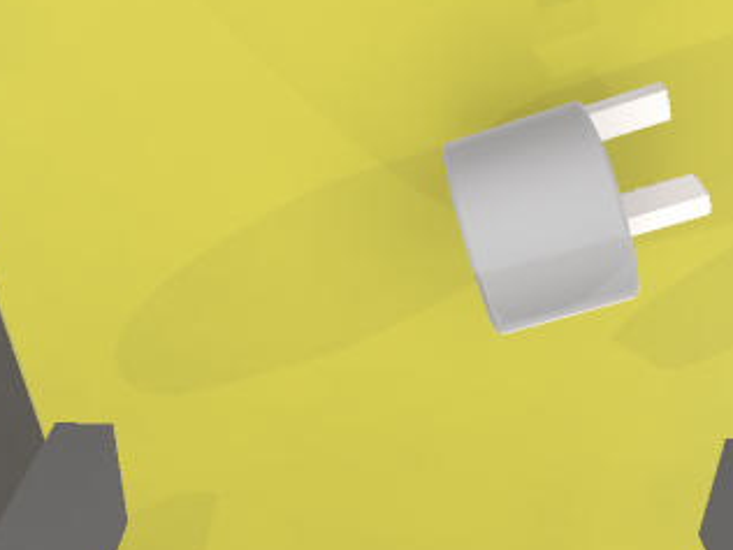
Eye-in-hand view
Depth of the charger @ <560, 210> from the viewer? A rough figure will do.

139 millimetres.

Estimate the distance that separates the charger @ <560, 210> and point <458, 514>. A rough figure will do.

132 millimetres.

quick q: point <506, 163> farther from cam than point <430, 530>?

No.

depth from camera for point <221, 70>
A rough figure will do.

162 millimetres.

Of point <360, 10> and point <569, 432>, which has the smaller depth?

Point <360, 10>.

